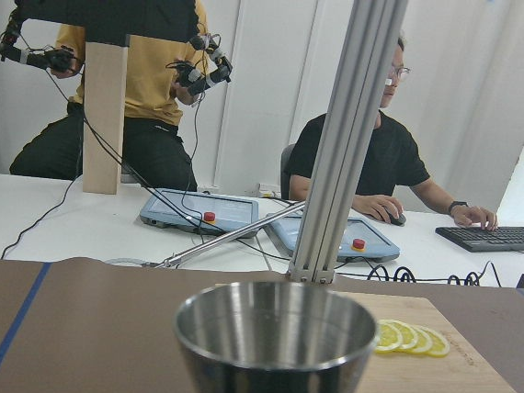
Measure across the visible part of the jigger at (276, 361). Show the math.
Physical size ≈ 5.1 cm
Edges: (185, 361), (366, 361)
Apparent size = 366 - 185 = 181 px
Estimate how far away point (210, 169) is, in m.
2.598
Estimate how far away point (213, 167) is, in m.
2.596
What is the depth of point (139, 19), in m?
1.052
